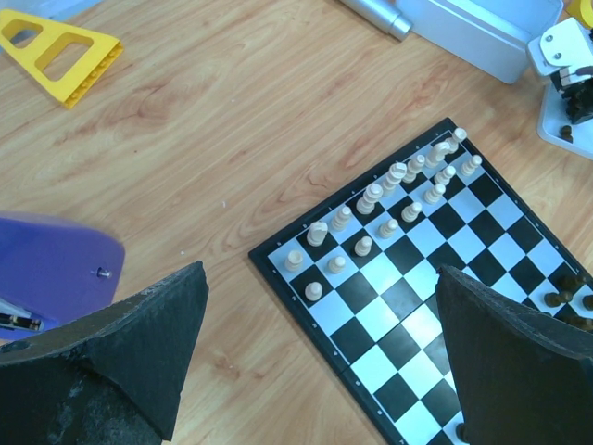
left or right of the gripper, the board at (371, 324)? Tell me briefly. In the photo, the board at (371, 324) is found to the right of the gripper.
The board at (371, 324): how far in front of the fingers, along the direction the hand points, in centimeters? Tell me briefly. The along-axis distance from the fingertips to the board at (371, 324) works out to 8.7 centimeters.
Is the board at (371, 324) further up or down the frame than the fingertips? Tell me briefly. In the frame, the board at (371, 324) appears further down.
